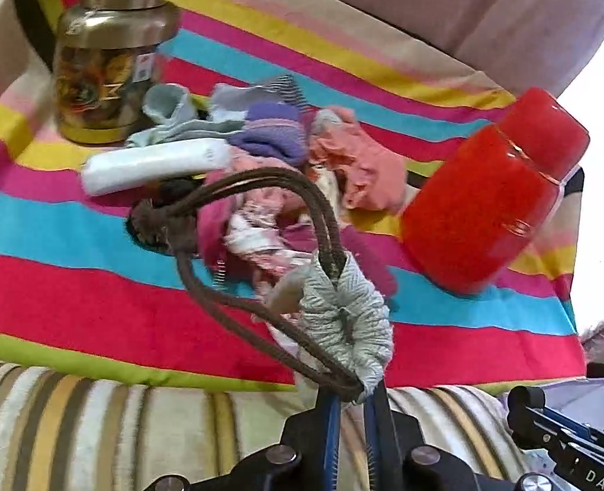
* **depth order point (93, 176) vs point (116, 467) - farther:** point (93, 176)
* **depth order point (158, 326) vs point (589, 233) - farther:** point (589, 233)
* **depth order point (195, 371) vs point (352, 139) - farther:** point (352, 139)
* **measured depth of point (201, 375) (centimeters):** 23
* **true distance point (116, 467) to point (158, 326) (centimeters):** 13
